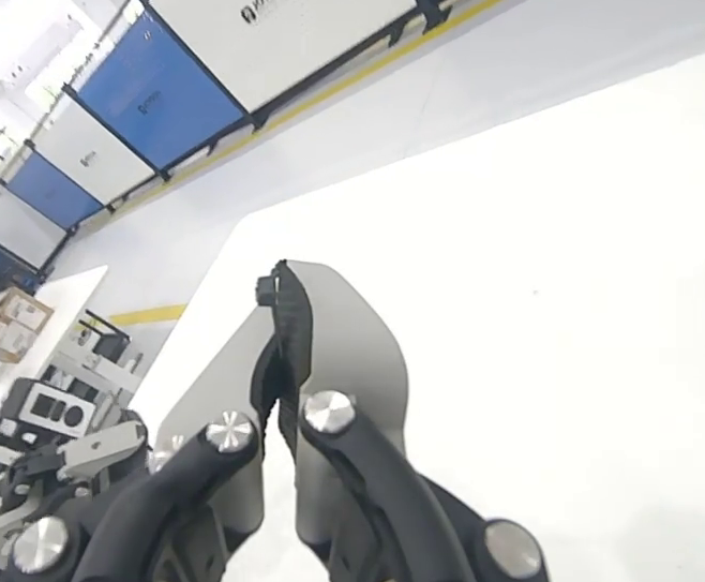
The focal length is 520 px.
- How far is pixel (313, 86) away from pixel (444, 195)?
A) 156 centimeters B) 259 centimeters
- B)
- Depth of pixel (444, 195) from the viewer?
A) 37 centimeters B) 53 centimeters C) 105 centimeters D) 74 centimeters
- B)
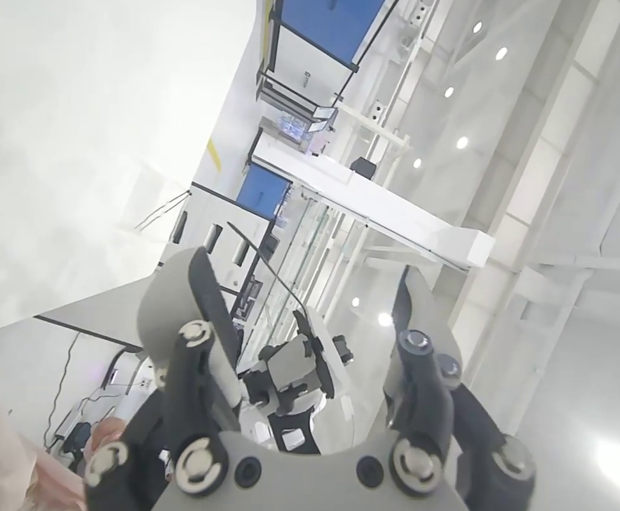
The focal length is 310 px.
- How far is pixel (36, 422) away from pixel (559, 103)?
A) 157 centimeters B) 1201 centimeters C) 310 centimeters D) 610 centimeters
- D)
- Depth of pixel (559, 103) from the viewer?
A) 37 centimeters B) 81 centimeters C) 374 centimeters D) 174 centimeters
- C)
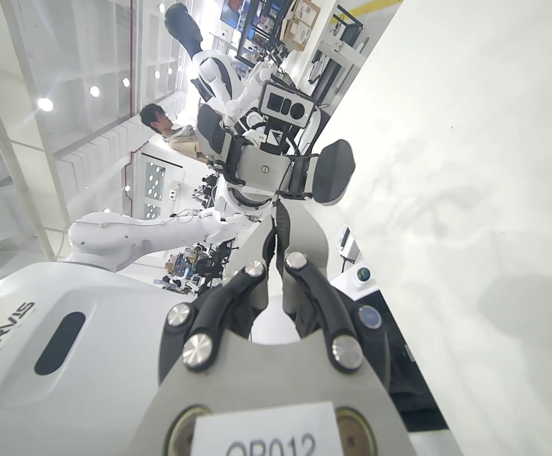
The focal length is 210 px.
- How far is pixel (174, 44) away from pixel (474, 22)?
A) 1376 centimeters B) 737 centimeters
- B)
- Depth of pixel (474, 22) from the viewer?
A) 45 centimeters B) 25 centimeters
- B)
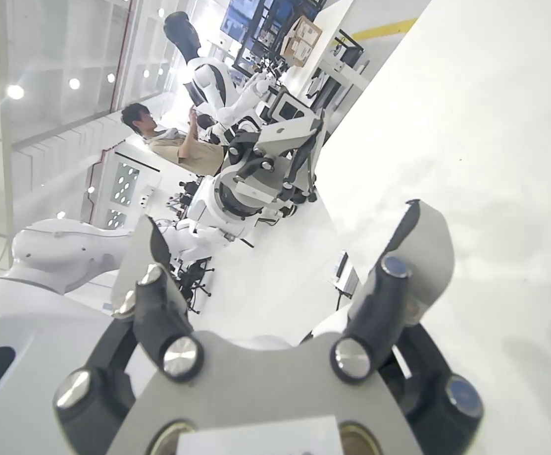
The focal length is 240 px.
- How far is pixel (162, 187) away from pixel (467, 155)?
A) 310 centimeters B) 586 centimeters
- B)
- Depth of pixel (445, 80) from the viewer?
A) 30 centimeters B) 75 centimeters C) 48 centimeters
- A)
